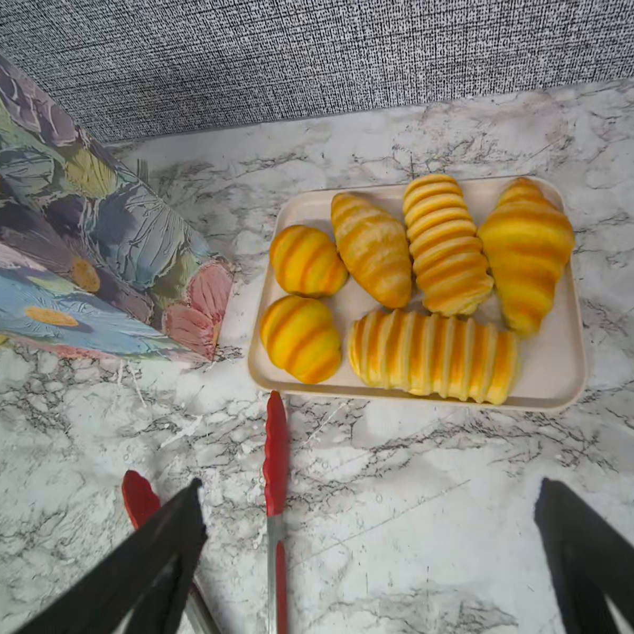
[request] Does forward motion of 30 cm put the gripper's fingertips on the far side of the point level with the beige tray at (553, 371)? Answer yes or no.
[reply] Yes.
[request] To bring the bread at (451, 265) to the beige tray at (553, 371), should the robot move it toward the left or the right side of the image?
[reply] Right.
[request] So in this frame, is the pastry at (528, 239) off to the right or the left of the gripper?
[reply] Right.
